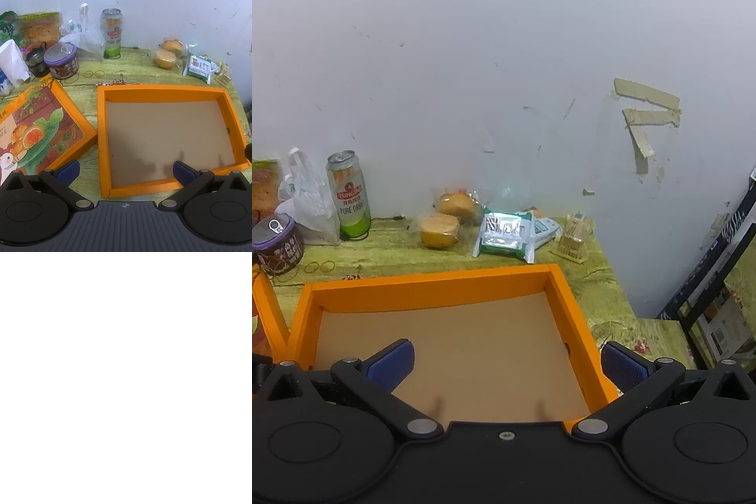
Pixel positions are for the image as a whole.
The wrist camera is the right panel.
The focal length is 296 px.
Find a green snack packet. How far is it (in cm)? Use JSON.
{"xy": [506, 235], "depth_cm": 49.5}
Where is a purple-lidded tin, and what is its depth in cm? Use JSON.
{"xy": [277, 244], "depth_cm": 40.6}
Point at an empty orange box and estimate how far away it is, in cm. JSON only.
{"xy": [570, 306], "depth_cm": 37.8}
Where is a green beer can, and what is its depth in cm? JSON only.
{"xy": [350, 194], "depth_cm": 46.8}
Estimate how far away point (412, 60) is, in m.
0.372
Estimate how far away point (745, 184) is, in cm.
56.7
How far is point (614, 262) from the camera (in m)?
0.727
